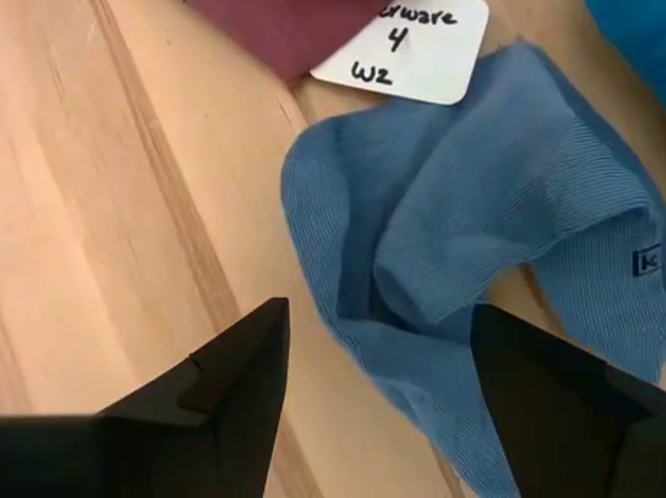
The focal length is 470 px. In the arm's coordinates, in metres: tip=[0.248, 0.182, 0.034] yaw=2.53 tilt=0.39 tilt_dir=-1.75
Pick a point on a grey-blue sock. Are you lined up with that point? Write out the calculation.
Grey-blue sock: at (497, 224)
Where the gripper would land: (392, 306)
Offset right in the image: about 0.028 m
Offset up in the image: about 0.023 m
Image right, in the arm's axes = (cos(yaw), sin(yaw)) = (cos(2.53), sin(2.53)) = (-0.819, 0.574)
Image up, in the arm's axes = (-sin(yaw), cos(yaw)) = (-0.574, -0.819)
Move = offset right * image right + offset up * image up = 0.028 * (-0.819, 0.574) + 0.023 * (-0.574, -0.819) = (-0.036, -0.003) m
Target = tip + move = (0.248, 0.182) + (-0.036, -0.003) = (0.212, 0.179) m
Length of the move = sqrt((-0.036)^2 + (-0.003)^2) = 0.036 m
Lined up (within 0.02 m)? 0.036 >= 0.02, so no
